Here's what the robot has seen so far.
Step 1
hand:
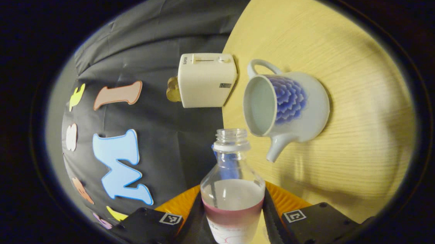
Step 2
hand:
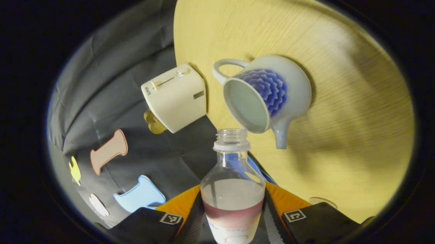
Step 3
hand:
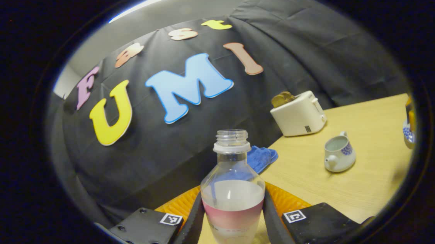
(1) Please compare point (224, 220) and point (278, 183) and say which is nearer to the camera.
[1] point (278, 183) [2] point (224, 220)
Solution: [2] point (224, 220)
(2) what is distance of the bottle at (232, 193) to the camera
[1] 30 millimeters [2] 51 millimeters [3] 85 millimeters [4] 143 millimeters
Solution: [3] 85 millimeters
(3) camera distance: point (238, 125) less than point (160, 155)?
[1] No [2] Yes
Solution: [1] No
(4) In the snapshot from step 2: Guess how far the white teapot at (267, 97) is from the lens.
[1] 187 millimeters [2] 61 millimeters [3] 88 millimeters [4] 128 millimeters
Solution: [3] 88 millimeters
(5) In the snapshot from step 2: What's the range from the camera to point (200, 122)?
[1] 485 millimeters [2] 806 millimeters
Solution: [1] 485 millimeters
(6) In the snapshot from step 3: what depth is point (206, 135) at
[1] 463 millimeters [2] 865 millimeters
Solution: [1] 463 millimeters
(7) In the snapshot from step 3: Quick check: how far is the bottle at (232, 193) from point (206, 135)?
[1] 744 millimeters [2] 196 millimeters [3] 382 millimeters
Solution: [3] 382 millimeters
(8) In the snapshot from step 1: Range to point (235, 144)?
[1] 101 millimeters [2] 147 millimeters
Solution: [1] 101 millimeters
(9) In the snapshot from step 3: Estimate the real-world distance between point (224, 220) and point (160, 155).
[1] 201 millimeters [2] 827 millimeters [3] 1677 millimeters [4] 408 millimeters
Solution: [4] 408 millimeters
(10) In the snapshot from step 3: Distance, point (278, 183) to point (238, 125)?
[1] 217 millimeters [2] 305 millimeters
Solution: [2] 305 millimeters
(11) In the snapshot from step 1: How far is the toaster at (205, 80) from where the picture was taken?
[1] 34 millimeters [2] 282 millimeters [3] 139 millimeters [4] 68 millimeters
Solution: [2] 282 millimeters
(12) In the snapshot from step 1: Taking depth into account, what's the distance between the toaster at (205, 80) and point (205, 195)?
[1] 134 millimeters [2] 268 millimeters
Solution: [2] 268 millimeters
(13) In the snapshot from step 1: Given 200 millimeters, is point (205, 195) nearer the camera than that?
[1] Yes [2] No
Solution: [1] Yes
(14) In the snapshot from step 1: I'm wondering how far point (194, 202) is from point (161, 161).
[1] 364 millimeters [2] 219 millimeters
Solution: [1] 364 millimeters
